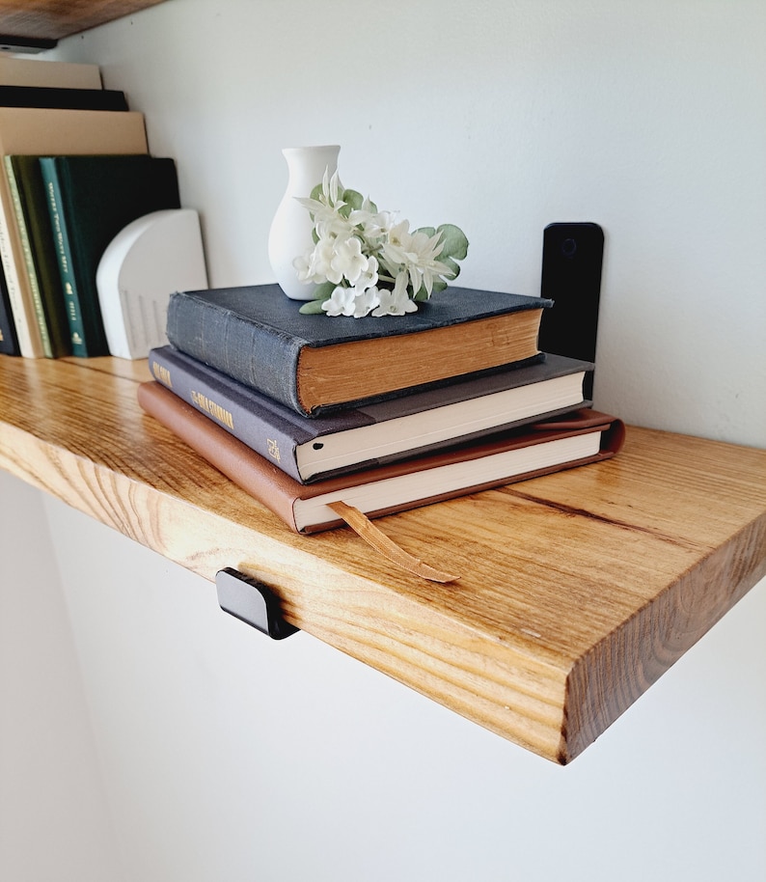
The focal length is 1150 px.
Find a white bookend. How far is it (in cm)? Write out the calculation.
Pixel: (148, 278)
Endpoints: (113, 353), (180, 208)
Size in pixels = sqrt((180 - 113)^2 + (353 - 208)^2) = 160 px
True size: about 12.1 cm
Distance from the camera = focal length * true size / size in pixels = 1150 * 12.1 / 160 = 87.0 cm
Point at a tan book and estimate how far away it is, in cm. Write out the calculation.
Pixel: (393, 477)
Endpoints: (146, 411), (620, 446)
Size in pixels = sqrt((620 - 146)^2 + (446 - 411)^2) = 475 px
True size: about 23.8 cm
Distance from the camera = focal length * true size / size in pixels = 1150 * 23.8 / 475 = 57.6 cm
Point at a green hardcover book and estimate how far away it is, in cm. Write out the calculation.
Pixel: (97, 224)
Endpoints: (72, 353), (117, 156)
Size in pixels = sqrt((117 - 72)^2 + (353 - 156)^2) = 202 px
True size: about 15.2 cm
Distance from the camera = focal length * true size / size in pixels = 1150 * 15.2 / 202 = 86.5 cm
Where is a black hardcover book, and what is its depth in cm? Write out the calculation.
Pixel: (349, 343)
Endpoints: (173, 343), (534, 343)
Size in pixels = 534 - 173 = 361 px
True size: about 18.2 cm
Distance from the camera = focal length * true size / size in pixels = 1150 * 18.2 / 361 = 58.0 cm
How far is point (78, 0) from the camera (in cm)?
84.8
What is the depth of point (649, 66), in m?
0.613
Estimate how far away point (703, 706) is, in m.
0.695
